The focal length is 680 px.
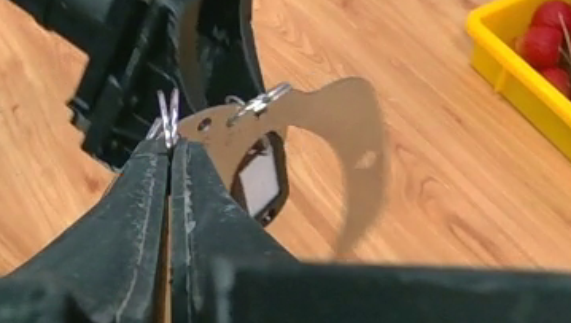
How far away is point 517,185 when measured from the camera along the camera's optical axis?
650 millimetres

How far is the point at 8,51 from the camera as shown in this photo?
2.328ft

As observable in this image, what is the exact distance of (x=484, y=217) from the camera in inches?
24.82

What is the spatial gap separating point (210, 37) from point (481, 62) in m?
0.426

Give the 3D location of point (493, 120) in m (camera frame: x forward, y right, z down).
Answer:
(0.688, 0.193, -0.042)

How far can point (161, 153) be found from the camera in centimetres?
13.0

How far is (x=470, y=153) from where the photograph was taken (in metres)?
0.666

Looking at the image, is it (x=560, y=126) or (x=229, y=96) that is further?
(x=560, y=126)

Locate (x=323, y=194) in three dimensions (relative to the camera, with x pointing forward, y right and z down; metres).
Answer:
(0.633, 0.031, 0.028)

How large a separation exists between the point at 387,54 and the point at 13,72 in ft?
1.303

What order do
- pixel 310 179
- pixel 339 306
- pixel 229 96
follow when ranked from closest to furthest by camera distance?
pixel 339 306 → pixel 229 96 → pixel 310 179

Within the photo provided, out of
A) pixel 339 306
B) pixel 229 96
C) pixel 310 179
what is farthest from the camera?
pixel 310 179

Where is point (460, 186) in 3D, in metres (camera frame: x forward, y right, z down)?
(0.645, 0.151, 0.020)

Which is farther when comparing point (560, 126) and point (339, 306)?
point (560, 126)

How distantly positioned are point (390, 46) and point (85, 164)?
1.112ft

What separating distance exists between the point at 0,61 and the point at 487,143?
501 millimetres

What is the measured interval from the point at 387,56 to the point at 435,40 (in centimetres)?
5.7

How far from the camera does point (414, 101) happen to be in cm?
69.7

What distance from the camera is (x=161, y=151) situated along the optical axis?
0.432ft

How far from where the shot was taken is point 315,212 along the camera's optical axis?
0.623 m

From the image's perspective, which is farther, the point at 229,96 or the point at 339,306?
the point at 229,96

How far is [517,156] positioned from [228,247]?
616 millimetres

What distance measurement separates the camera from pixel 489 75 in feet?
2.306
